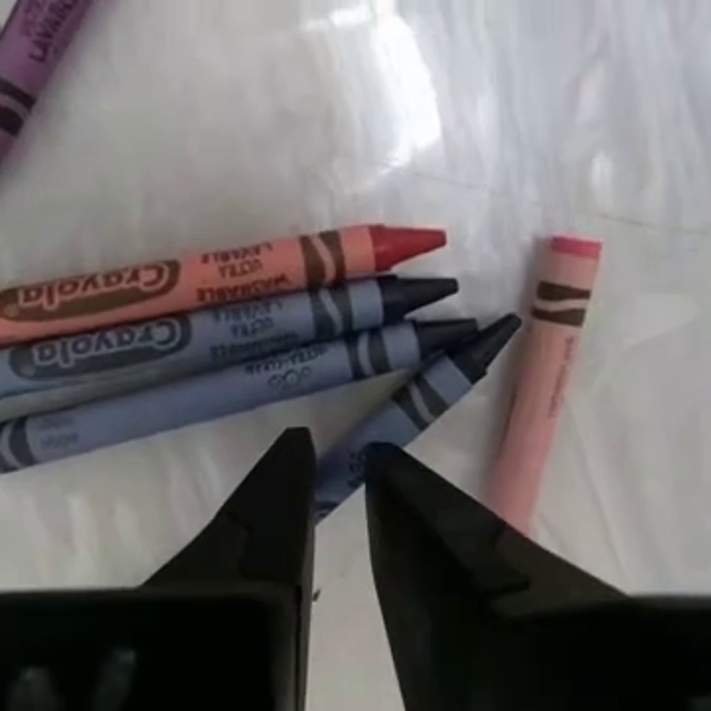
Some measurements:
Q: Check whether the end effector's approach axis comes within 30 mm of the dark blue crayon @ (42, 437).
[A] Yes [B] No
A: [B]
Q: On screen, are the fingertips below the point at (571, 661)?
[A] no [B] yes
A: [A]
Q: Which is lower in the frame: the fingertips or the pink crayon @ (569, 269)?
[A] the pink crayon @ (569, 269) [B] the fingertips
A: [B]
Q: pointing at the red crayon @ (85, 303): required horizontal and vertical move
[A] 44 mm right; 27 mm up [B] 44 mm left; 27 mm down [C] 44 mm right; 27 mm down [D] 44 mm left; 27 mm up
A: [D]
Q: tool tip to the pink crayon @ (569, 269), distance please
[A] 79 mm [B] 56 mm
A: [B]
